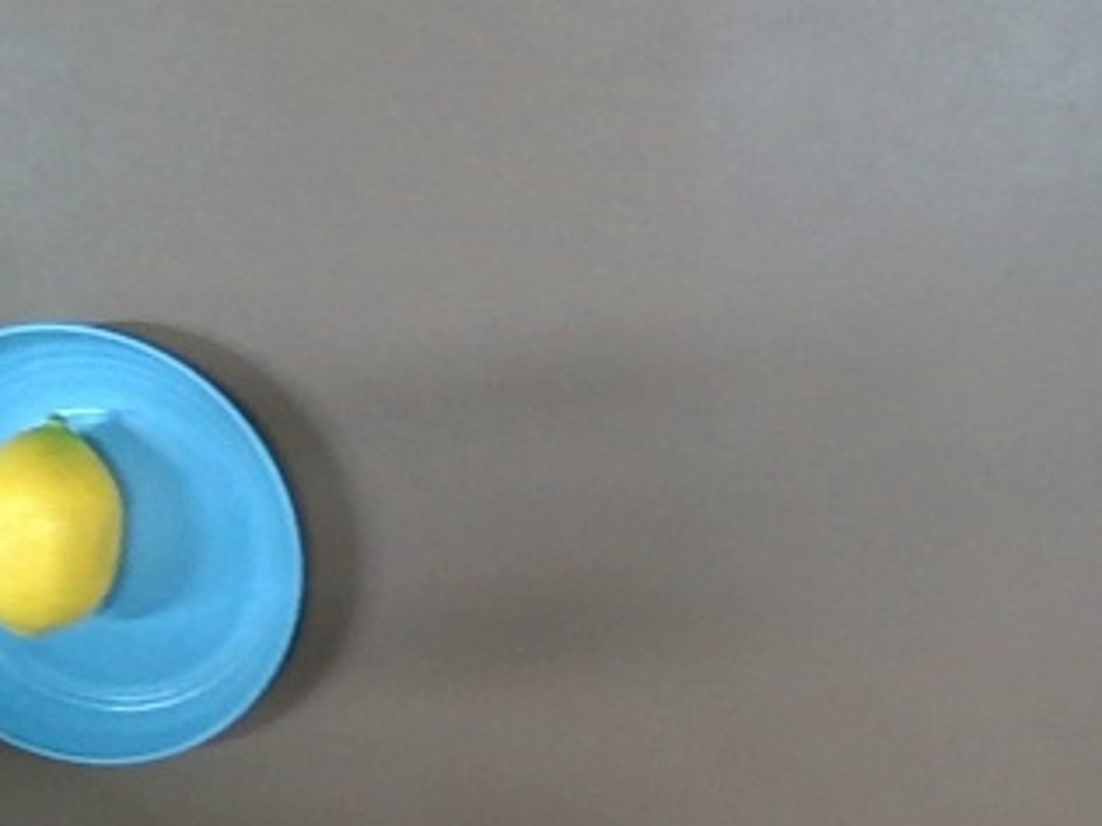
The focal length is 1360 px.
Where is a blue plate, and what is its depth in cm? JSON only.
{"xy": [162, 666], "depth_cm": 60.4}
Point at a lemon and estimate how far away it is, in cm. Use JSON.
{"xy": [40, 509], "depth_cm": 54.2}
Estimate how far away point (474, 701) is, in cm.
61.4
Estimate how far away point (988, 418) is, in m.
0.570
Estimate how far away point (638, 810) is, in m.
0.621
